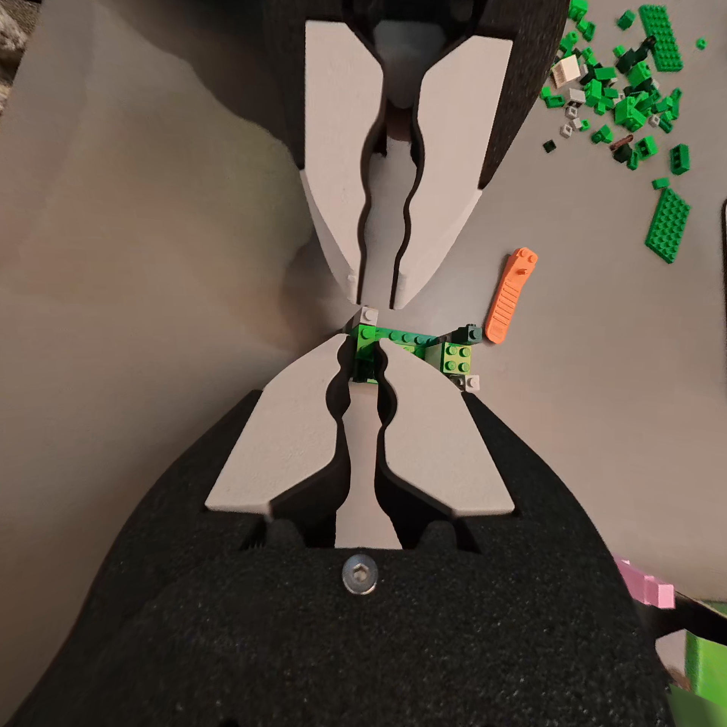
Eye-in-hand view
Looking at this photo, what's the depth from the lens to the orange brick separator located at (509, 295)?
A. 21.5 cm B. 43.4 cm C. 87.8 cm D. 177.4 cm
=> A
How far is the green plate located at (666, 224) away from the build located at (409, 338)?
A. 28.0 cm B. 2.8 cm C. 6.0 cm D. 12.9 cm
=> A
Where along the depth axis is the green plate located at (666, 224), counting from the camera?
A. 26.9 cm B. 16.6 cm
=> A
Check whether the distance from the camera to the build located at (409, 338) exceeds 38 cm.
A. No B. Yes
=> A
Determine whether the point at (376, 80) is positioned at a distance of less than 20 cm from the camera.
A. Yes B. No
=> A
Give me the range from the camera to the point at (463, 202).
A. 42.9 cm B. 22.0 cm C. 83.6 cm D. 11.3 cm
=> D
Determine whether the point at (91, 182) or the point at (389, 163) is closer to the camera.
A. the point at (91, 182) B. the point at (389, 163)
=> A
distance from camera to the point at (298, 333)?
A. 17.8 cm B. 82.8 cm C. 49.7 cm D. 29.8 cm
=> A
